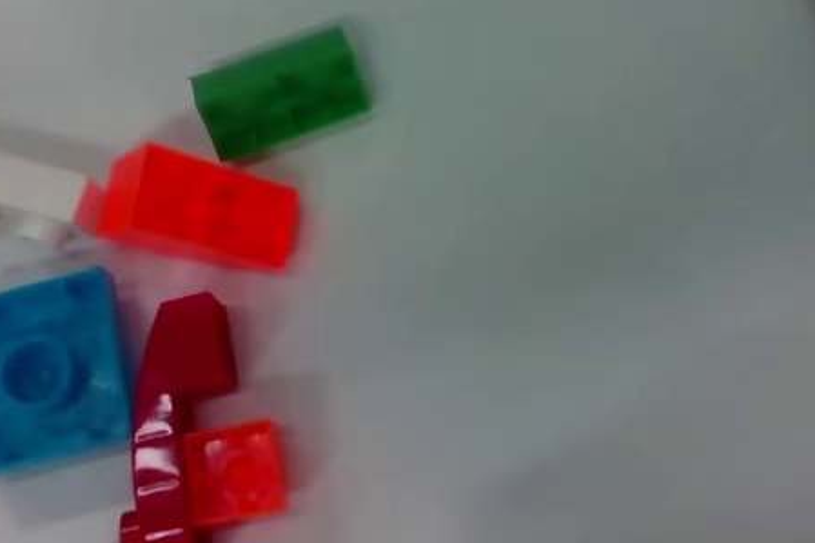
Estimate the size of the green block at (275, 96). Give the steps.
Physical span ≈ 3.1 cm
Edge pixels: (205, 123), (356, 66)
Span in the image = √((356 − 205)² + (123 − 66)²) = 161 px
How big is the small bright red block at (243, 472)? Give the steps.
Physical span ≈ 1.7 cm
Edge pixels: (188, 481), (281, 466)
Span in the image = √((281 − 188)² + (481 − 466)²) = 94 px
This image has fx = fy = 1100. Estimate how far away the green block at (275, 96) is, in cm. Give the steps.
Distance from the camera = focal length × physical span ÷ span in the image = 1100 × 3.1 ÷ 161 = 21.2 cm
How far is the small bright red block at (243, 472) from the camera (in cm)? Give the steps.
Distance from the camera = focal length × physical span ÷ span in the image = 1100 × 1.7 ÷ 94 = 19.9 cm
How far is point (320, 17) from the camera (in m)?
0.230
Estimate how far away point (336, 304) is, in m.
0.213
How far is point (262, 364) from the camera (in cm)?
21.0
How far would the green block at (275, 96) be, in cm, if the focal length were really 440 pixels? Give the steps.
Distance from the camera = focal length × physical span ÷ span in the image = 440 × 3.1 ÷ 161 = 8.5 cm
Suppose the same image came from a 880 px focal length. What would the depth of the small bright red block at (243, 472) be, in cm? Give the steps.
Distance from the camera = focal length × physical span ÷ span in the image = 880 × 1.7 ÷ 94 = 15.9 cm
